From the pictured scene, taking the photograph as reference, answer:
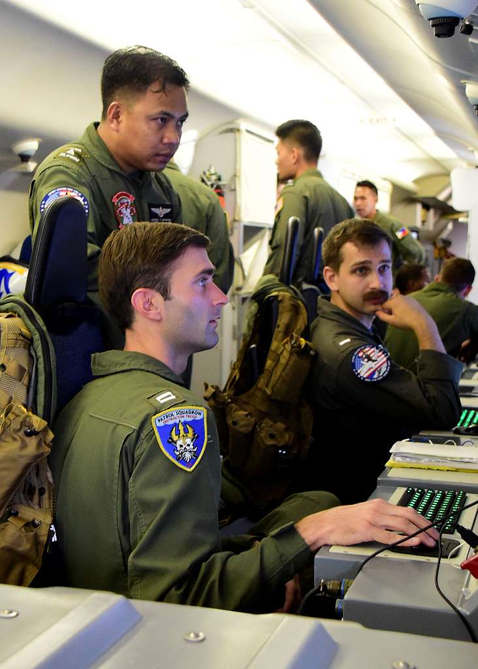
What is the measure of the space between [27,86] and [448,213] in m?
12.0

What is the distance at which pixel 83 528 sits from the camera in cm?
137

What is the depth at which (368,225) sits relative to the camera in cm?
265

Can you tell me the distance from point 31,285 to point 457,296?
3258 mm

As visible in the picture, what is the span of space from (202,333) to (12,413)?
0.49 m

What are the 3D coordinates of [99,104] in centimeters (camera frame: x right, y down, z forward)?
(-73, -119, 419)

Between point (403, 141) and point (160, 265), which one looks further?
point (403, 141)

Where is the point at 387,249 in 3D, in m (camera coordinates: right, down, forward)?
(0.49, -0.28, 2.65)

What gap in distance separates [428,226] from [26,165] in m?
10.8

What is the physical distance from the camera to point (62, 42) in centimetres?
378

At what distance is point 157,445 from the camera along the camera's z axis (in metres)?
1.32

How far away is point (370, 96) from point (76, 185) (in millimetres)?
4993

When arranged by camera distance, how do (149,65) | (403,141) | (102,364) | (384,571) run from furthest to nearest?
(403,141)
(149,65)
(102,364)
(384,571)

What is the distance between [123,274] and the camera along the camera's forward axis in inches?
65.9

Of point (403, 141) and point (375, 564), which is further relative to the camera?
point (403, 141)

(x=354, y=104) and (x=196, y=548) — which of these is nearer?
(x=196, y=548)

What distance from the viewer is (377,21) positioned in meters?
3.71

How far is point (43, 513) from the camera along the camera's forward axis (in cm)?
138

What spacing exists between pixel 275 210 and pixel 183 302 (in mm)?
5370

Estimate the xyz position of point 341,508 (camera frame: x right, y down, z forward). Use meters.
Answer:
(0.18, 0.31, 1.42)

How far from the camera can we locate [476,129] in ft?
19.4

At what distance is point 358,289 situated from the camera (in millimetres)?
2586

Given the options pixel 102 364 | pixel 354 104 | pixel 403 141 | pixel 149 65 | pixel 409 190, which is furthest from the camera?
pixel 409 190
